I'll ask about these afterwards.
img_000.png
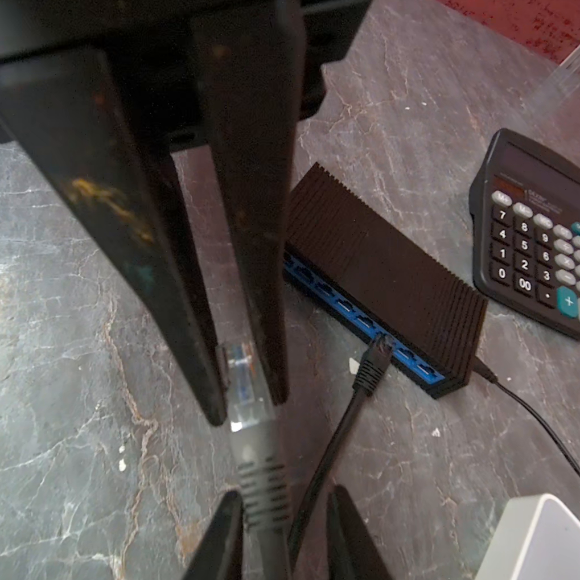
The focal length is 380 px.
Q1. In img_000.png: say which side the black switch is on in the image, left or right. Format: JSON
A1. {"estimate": "right"}

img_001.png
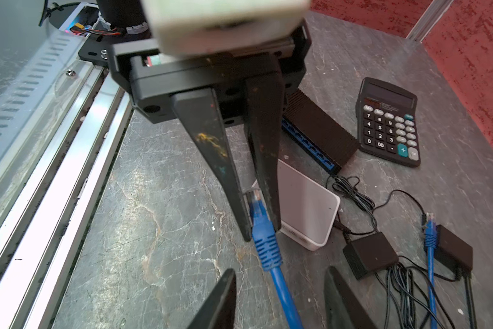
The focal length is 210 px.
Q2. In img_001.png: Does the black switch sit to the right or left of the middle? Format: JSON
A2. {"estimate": "right"}

